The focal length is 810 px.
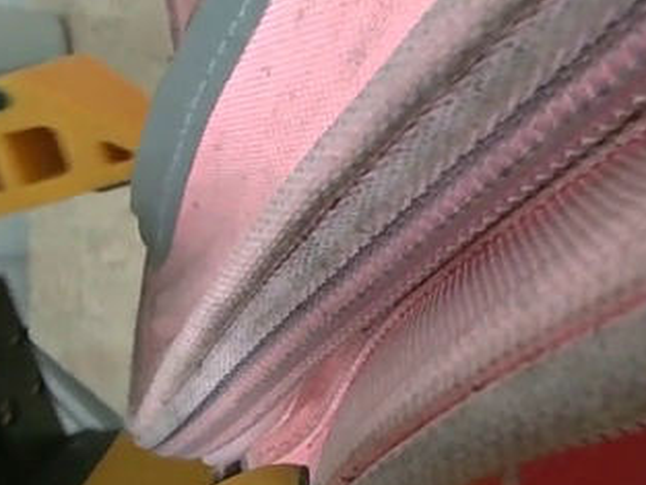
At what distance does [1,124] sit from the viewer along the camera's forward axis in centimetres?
14.1

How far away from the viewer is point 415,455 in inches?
2.54

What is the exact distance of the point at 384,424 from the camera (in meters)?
0.066

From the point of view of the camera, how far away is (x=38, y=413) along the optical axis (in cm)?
20.7

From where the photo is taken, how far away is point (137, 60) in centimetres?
49.9

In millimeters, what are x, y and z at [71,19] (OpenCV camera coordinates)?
(-185, -165, 591)

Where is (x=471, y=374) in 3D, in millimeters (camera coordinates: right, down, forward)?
(11, 10, 59)

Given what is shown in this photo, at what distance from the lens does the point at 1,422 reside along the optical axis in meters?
0.194

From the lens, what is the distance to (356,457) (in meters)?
0.069

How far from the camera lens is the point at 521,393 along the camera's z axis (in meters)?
0.057

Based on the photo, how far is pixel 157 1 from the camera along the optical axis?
47.1cm

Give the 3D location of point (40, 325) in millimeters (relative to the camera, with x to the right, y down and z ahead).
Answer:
(-247, 72, 713)
